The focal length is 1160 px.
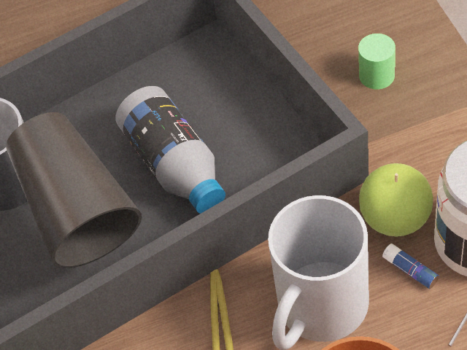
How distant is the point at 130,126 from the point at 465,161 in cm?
31.1

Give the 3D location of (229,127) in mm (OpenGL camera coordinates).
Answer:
(-4, 45, -1104)

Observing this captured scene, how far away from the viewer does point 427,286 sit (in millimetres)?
983

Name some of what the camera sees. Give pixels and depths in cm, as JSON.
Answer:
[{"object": "cup", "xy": [70, 192], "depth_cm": 93.3}, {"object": "cylinder", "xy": [376, 61], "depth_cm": 108.2}]

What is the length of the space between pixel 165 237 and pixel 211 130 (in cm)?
17.7

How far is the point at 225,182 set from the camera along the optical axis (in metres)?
1.070

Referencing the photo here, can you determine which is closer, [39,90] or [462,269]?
[462,269]

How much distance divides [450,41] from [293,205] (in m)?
0.310

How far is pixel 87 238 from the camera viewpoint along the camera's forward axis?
995mm

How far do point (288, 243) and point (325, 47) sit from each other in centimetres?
26.6

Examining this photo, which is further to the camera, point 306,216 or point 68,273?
point 68,273

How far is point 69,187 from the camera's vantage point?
936mm

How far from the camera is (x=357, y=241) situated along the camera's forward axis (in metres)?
0.948

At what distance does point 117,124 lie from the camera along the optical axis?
112.1cm

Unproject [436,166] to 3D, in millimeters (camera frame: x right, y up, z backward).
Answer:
(185, 8, -1059)

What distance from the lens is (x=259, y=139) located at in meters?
1.093

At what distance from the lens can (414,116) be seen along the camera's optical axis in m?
1.094

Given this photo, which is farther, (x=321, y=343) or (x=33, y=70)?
(x=33, y=70)
